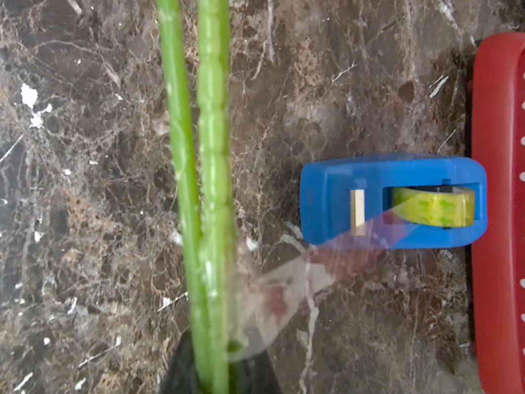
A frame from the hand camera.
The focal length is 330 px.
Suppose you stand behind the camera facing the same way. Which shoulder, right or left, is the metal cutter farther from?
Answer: Left
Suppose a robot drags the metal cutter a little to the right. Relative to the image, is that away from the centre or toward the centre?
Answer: Away from the centre
